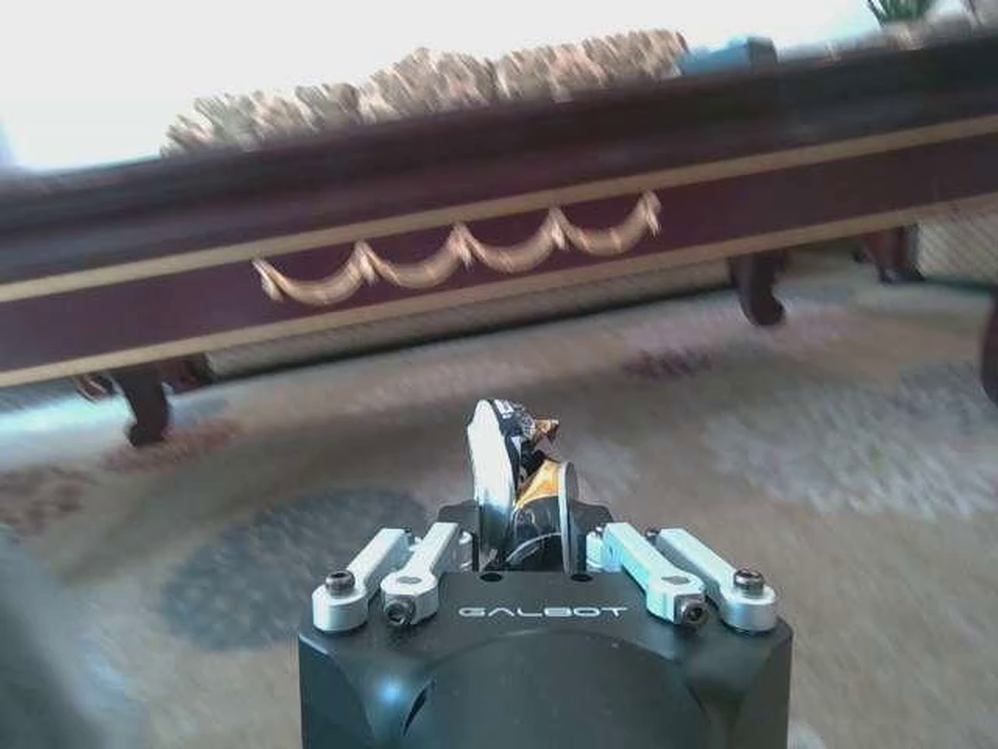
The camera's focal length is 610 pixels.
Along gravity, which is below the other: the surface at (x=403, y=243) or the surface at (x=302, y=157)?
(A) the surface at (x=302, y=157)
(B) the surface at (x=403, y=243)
(B)

